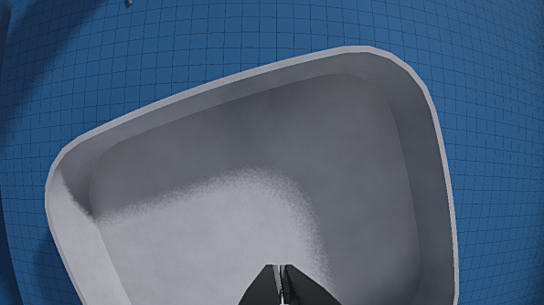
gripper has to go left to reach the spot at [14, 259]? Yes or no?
yes
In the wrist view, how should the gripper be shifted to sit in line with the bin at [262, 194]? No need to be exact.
6 millimetres left, then 21 millimetres up
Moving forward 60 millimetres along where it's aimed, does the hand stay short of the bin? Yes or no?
yes
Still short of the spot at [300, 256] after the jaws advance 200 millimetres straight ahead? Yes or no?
no
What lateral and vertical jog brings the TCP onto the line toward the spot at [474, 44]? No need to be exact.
189 millimetres right, then 160 millimetres up
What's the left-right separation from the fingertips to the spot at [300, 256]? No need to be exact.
22 millimetres right
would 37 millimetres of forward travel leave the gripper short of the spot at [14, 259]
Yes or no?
yes
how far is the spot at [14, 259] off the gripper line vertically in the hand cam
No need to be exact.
49 millimetres down
